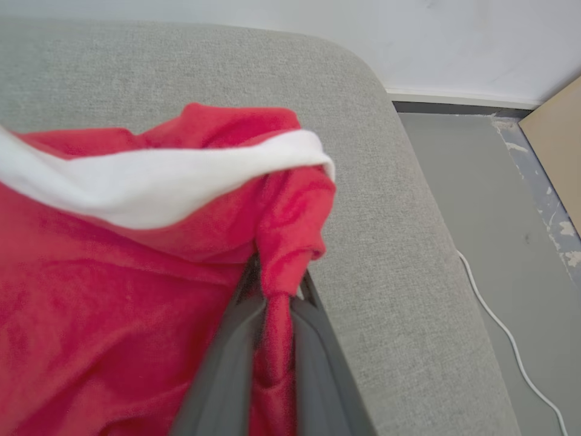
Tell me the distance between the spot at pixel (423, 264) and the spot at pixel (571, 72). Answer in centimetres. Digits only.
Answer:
77.6
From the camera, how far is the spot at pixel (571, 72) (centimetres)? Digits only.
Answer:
66.4
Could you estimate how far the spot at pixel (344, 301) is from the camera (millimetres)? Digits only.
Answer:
168
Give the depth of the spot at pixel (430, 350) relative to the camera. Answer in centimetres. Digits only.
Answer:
17.3
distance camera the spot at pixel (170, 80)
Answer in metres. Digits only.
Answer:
0.216
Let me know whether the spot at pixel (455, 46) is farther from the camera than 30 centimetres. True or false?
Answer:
true
